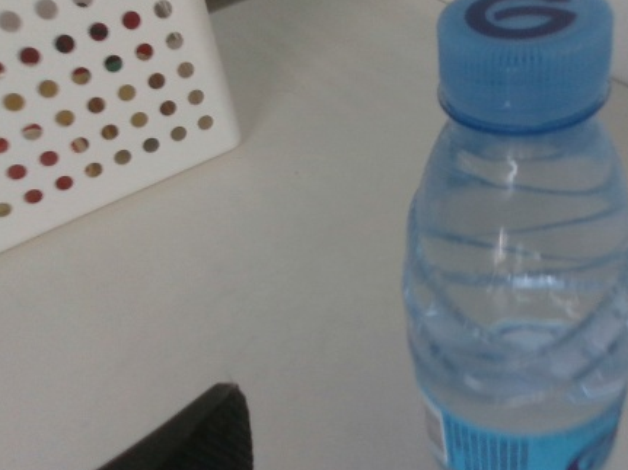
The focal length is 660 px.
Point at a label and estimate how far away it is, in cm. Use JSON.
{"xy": [522, 464], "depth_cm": 18.9}
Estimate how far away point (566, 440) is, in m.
0.182
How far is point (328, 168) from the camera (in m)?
0.367
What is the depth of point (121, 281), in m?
0.316
